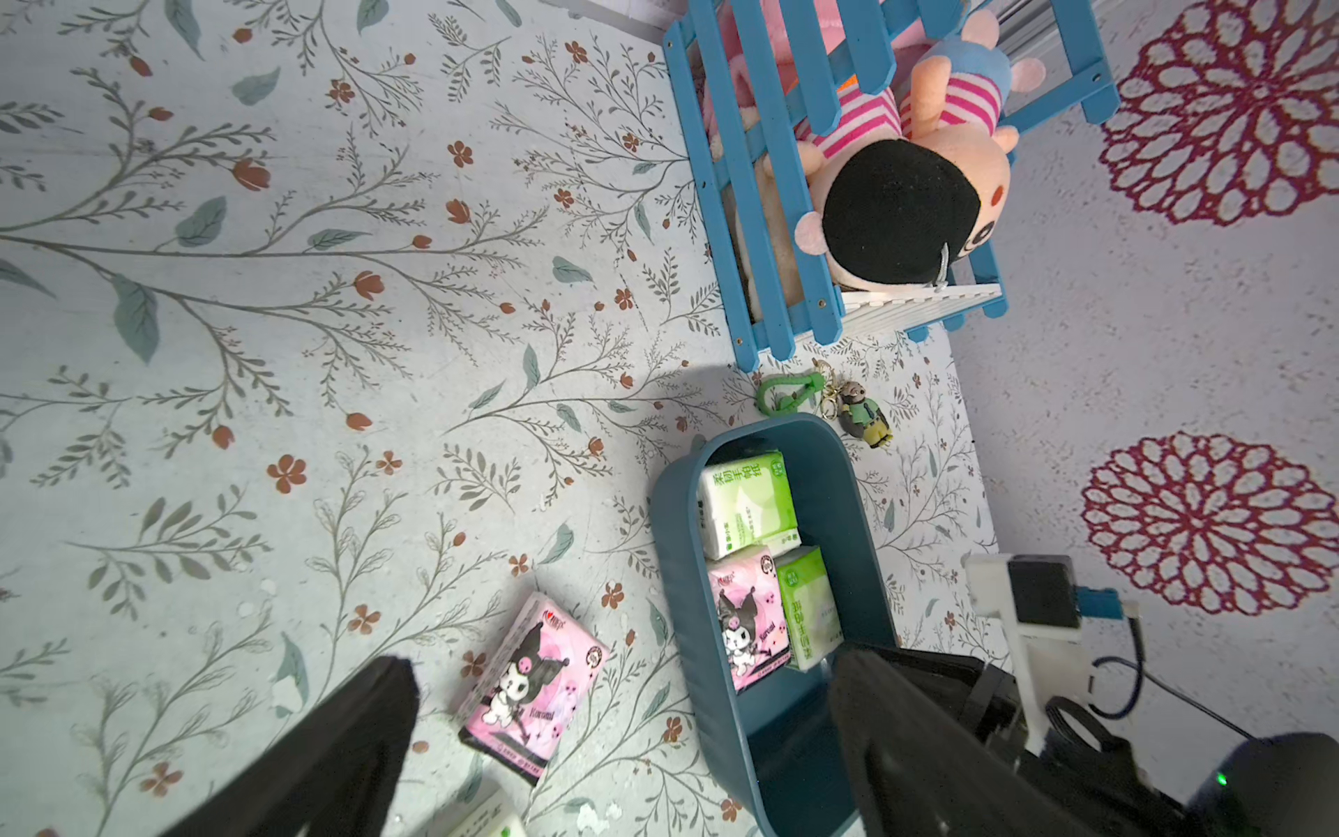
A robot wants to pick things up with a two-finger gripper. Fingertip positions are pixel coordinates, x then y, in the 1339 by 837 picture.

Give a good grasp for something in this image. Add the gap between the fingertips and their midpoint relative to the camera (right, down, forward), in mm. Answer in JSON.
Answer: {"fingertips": [[845, 451], [870, 391]], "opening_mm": 84, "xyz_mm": [229, 4, 484]}

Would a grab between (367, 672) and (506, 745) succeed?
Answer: No

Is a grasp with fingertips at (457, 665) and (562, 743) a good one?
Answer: Yes

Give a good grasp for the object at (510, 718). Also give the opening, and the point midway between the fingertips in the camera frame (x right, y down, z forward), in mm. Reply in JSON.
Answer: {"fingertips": [[469, 641], [589, 704]], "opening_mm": 86, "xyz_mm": [-62, 143, 275]}

